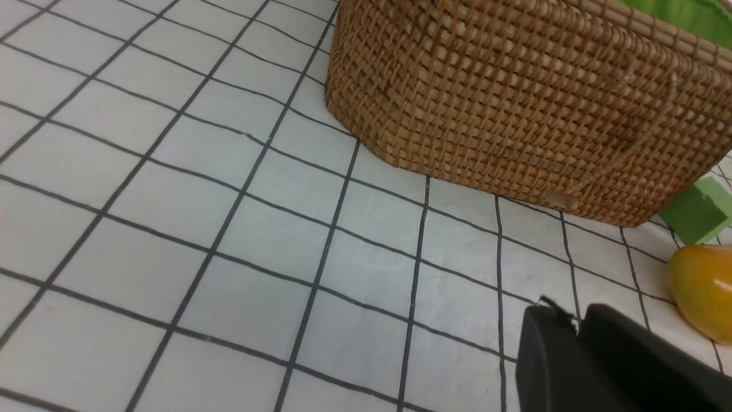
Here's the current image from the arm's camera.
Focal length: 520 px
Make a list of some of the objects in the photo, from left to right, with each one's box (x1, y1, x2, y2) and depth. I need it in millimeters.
- brown wicker basket: [325, 0, 732, 226]; 279 mm
- green block: [659, 177, 732, 245]; 357 mm
- yellow fruit: [669, 245, 732, 344]; 300 mm

